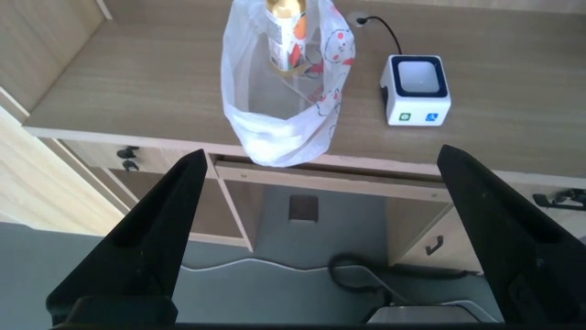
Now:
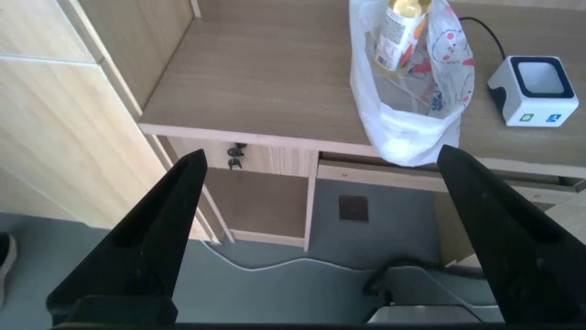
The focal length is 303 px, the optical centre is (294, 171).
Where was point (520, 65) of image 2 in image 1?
[400, 64]
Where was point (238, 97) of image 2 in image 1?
[128, 100]
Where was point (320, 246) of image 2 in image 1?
[268, 246]
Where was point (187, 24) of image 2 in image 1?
[95, 27]
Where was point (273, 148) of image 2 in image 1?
[163, 150]
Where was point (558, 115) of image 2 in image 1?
[436, 114]
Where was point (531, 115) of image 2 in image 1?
[409, 115]
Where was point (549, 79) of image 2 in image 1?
[431, 78]
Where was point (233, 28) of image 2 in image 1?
[142, 31]
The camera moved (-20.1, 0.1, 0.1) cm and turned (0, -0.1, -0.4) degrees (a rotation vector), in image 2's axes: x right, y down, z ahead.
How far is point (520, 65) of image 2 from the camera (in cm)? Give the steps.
Match in image 1: (400, 64)
Lens distortion: small
With the camera's turn undone = (400, 64) rotated by (0, 0.1, 0.4) degrees = (401, 65)
Parallax in x = 401 − 520 = -119 px
Pixels from centre = 401 − 294 = 107 px
Depth = (focal length × move right − pixels from centre × move ahead) / parallax = (303 × (-20.1) − 107 × 0.1) / (-119) = (-6090.3 − 10.7) / (-119) = -6101 / (-119) = 51.3 cm
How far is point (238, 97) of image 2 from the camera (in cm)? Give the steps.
Match in image 1: (128, 100)
Lens distortion: small
With the camera's turn undone = (128, 100) rotated by (0, 0.1, 0.4) degrees = (129, 99)
Parallax in x = 129 − 238 = -109 px
Pixels from centre = 129 − 294 = -165 px
Depth = (focal length × move right − pixels from centre × move ahead) / parallax = (303 × (-20.1) − (-165) × 0.1) / (-109) = (-6090.3 − (-16.5)) / (-109) = -6073.8 / (-109) = 55.7 cm
